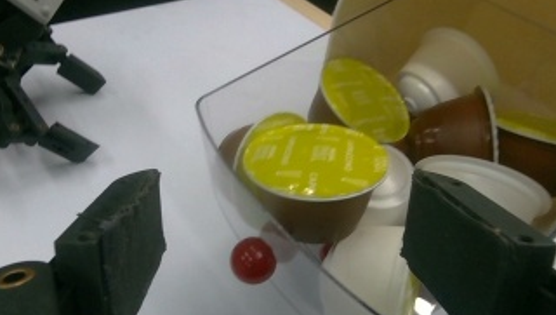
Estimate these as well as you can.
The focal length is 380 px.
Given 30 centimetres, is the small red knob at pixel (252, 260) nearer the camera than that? Yes.
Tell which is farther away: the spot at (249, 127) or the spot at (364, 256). The spot at (249, 127).
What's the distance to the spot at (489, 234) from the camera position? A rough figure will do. 7 centimetres.
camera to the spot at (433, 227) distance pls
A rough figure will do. 9 centimetres.
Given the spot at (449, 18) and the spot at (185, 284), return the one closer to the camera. The spot at (449, 18).
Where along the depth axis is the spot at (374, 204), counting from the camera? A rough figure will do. 16 centimetres.
